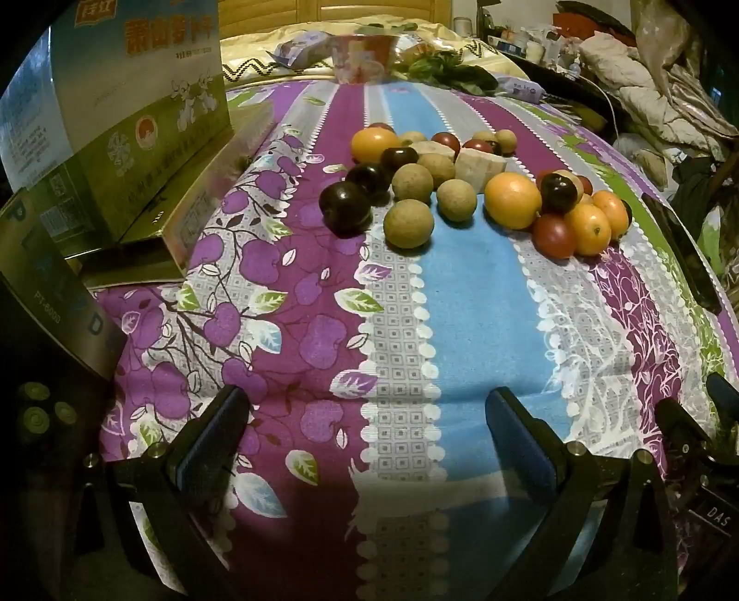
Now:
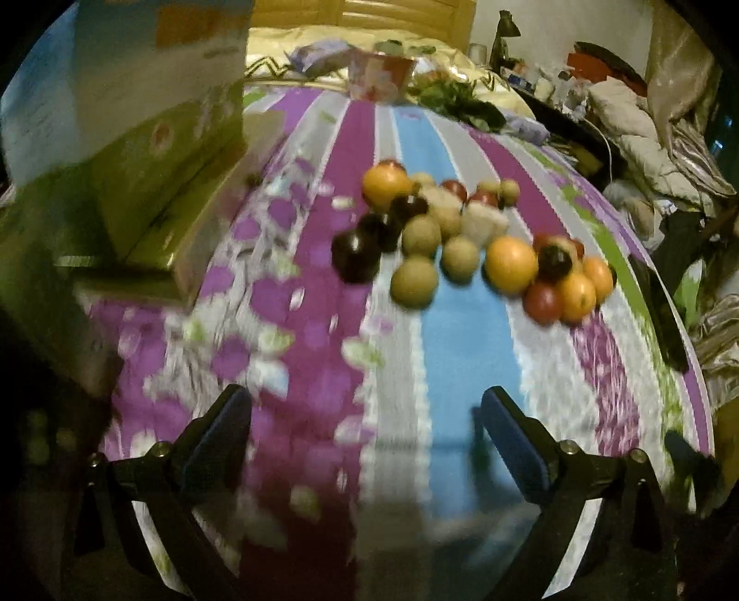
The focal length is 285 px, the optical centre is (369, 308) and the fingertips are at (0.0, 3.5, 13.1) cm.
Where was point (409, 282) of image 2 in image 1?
[401, 222]
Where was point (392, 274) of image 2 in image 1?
[384, 219]
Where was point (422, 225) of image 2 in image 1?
[412, 171]
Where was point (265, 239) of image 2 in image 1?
[254, 207]
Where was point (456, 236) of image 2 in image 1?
[450, 180]
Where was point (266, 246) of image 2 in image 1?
[255, 213]
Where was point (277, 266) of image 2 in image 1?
[266, 231]
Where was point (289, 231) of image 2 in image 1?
[278, 198]
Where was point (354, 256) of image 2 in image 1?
[343, 206]
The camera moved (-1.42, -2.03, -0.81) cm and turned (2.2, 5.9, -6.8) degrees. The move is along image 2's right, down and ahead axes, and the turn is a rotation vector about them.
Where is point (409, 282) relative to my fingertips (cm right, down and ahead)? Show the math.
In image 1: (401, 222)
Lens distortion: small
Corrected for the turn = (401, 222) rotated by (-2.2, -5.9, 6.8) degrees = (381, 237)
Shift in y = 237 - 282 = -45 px
Pixels from centre = 237 - 308 = -71 px
Depth = (focal length × move down - pixels from centre × move ahead) / shift = (285 × (-2.03) - (-71) × (-0.81)) / (-45) = (-578.55 - 57.51) / (-45) = -636.06 / (-45) = 14.1 cm
Right of the camera = (x - centre x) × depth / focal length = (409 - 369) × 14.1 / 285 = 2.0 cm
Down from the camera = (y - centre y) × depth / focal length = (282 - 308) × 14.1 / 285 = -1.3 cm
From the fingertips = (right, down, depth) - fingertips = (2.0, -1.3, 14.1) - (0.0, 3.5, 13.1) = (2.0, -4.8, 1.0) cm
Would closing now pinch that exact spot? no
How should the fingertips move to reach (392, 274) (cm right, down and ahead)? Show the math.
In image 1: (384, 219)
Lens distortion: small
Corrected for the turn = (384, 219) rotated by (-2.2, -5.9, 6.8) degrees = (364, 232)
Shift in y = 232 - 274 = -42 px
Pixels from centre = 232 - 308 = -76 px
Depth = (focal length × move down - pixels from centre × move ahead) / shift = (285 × (-2.03) - (-76) × (-0.81)) / (-42) = (-578.55 - 61.56) / (-42) = -640.11 / (-42) = 15.2 cm
Right of the camera = (x - centre x) × depth / focal length = (392 - 369) × 15.2 / 285 = 1.2 cm
Down from the camera = (y - centre y) × depth / focal length = (274 - 308) × 15.2 / 285 = -1.8 cm
From the fingertips = (right, down, depth) - fingertips = (1.2, -1.8, 15.2) - (0.0, 3.5, 13.1) = (1.2, -5.3, 2.1) cm
Would closing now pinch that exact spot? no
